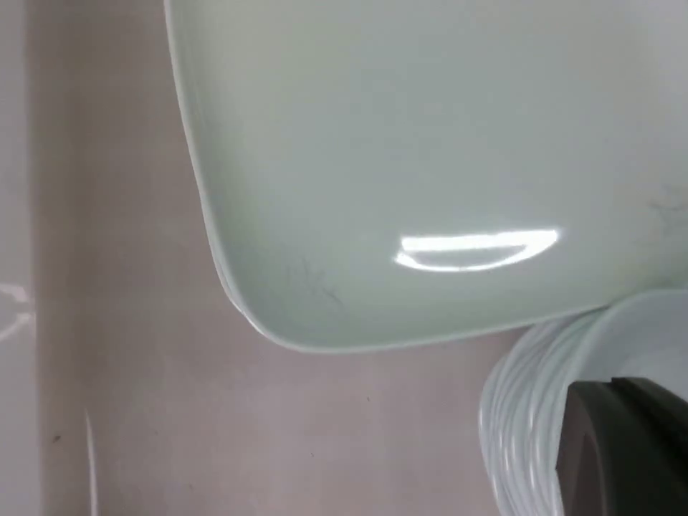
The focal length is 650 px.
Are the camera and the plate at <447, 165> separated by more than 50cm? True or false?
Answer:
False.
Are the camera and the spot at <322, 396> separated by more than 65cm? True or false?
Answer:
False.
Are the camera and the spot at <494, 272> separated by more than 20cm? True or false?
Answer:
True.
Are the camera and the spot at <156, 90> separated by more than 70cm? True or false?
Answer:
False.
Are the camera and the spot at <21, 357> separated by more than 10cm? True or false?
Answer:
True.
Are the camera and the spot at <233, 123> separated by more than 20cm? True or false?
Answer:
True.
